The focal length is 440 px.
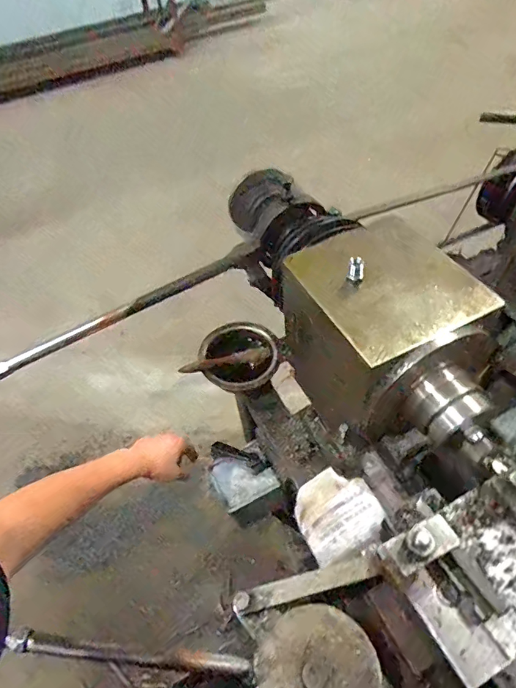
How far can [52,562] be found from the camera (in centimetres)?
59.4

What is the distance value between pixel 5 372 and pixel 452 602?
1.847 feet

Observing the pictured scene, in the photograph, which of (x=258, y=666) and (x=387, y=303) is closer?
(x=258, y=666)

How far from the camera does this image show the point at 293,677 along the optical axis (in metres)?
0.361

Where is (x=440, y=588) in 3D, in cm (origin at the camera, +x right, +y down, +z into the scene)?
(15.1, 20.2, 36.6)

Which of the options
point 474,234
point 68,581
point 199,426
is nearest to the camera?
point 68,581

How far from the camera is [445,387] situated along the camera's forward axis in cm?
42.4

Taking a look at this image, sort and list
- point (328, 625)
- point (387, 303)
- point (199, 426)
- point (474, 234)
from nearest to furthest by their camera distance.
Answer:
point (328, 625), point (387, 303), point (474, 234), point (199, 426)

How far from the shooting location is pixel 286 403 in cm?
71.0

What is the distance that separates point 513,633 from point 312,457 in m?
0.356

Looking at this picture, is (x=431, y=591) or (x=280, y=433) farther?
(x=280, y=433)

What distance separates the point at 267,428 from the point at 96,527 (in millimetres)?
289

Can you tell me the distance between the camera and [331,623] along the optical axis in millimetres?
381

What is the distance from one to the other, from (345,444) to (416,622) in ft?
0.631

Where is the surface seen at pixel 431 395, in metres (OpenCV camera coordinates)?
(0.167, 0.049, 0.425)

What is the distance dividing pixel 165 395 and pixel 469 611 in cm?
121.1

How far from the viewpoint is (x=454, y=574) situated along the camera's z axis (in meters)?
0.356

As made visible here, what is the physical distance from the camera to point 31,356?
0.588m

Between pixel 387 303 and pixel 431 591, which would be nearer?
pixel 431 591

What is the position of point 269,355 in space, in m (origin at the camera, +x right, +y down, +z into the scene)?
(0.019, 0.020, 0.740)

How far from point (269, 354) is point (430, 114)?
0.630m

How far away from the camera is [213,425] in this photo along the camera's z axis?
1.575 metres

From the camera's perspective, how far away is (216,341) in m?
0.745
